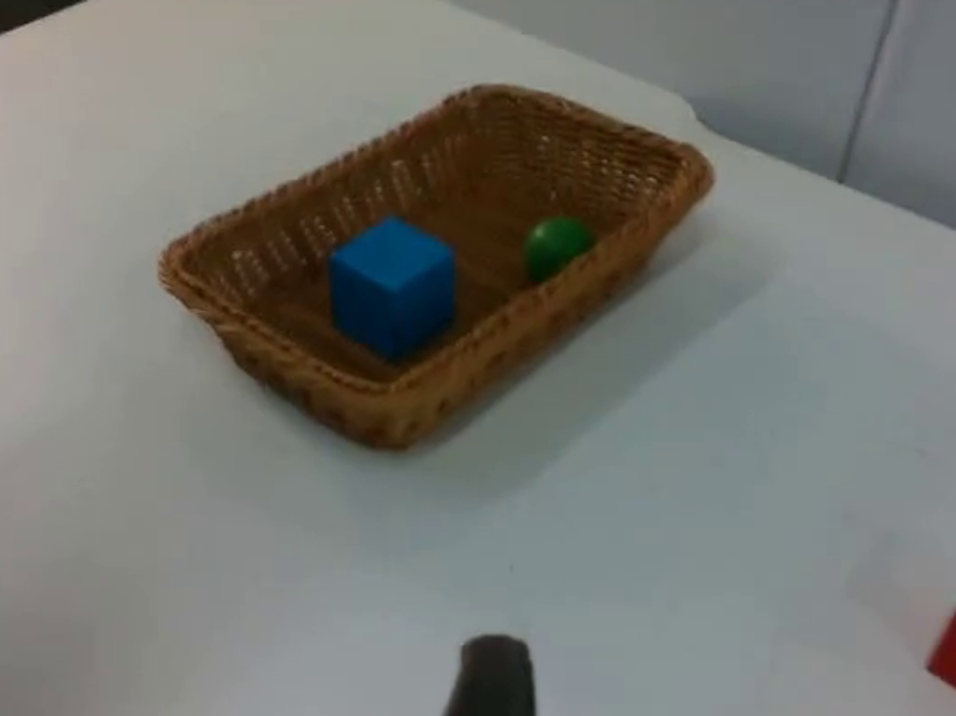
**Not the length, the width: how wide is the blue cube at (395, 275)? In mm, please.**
79

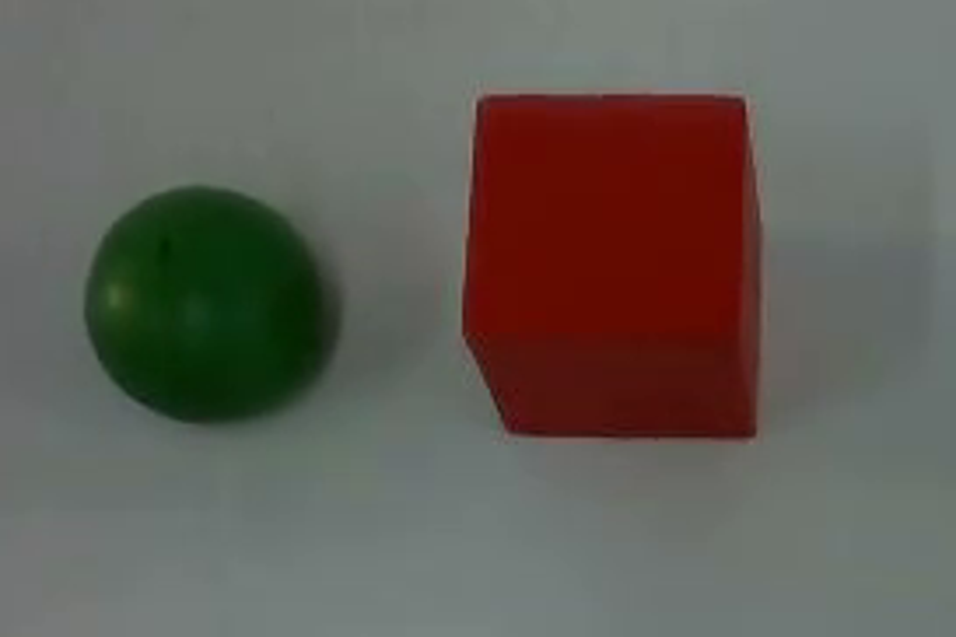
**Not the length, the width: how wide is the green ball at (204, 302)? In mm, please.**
43

